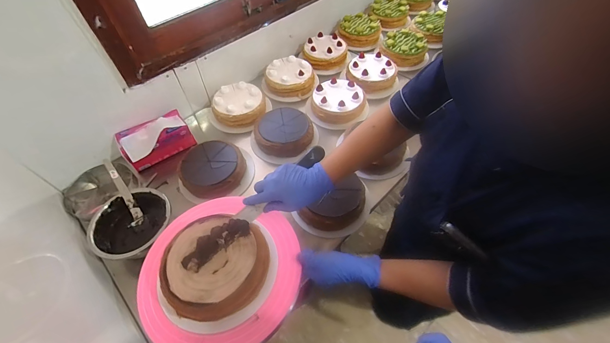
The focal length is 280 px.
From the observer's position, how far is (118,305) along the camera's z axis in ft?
1.87

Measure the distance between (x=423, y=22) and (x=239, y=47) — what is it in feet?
2.56

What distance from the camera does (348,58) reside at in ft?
3.65

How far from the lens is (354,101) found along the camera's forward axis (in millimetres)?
889

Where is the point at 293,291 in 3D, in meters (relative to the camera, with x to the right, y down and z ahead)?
(-0.021, 0.212, 0.486)

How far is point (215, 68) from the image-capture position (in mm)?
959

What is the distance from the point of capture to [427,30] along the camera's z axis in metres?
1.15

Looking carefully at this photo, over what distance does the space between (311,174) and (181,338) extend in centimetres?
33.7

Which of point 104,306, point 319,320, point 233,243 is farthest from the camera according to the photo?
point 319,320

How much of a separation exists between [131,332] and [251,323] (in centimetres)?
25.7

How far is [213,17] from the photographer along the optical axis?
0.85 metres

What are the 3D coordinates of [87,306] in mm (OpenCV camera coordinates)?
(-404, 251, 516)

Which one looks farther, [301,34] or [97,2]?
[301,34]

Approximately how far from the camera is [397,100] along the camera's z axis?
523mm

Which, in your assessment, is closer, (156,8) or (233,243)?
(233,243)

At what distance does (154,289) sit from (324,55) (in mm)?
912

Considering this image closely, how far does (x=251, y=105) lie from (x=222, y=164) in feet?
0.82

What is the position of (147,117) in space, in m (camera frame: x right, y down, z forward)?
(-0.476, -0.164, 0.835)

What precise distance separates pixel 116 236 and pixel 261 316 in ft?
1.41

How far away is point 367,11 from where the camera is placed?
1.28 m

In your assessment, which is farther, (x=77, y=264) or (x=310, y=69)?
(x=310, y=69)

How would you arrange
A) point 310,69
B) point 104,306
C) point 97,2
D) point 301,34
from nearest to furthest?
point 104,306, point 97,2, point 310,69, point 301,34

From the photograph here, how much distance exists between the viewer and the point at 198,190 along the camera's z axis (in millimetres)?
720
